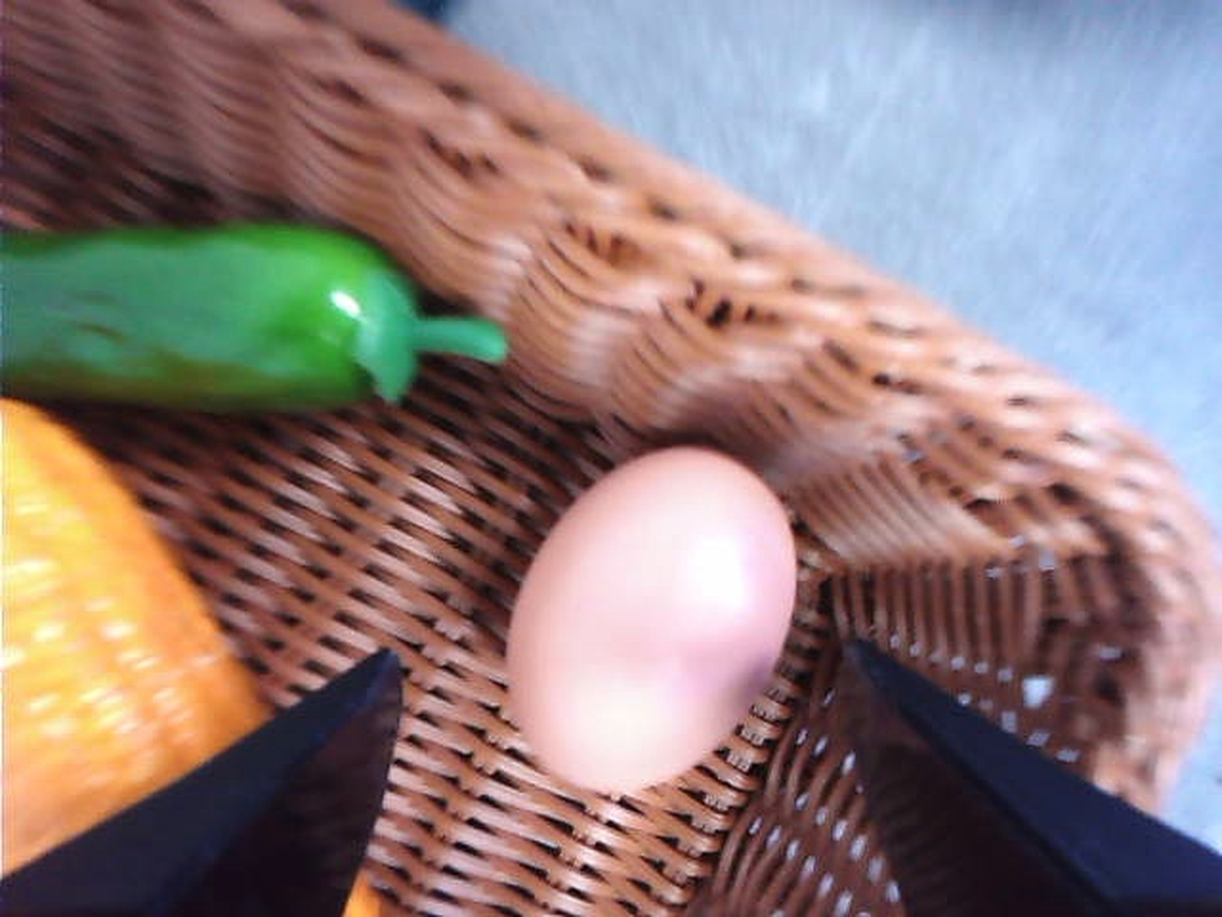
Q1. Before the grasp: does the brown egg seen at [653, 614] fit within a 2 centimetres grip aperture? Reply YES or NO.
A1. NO.

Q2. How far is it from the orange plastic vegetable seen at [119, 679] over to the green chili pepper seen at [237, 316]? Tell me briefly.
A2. 5.8 centimetres or so.

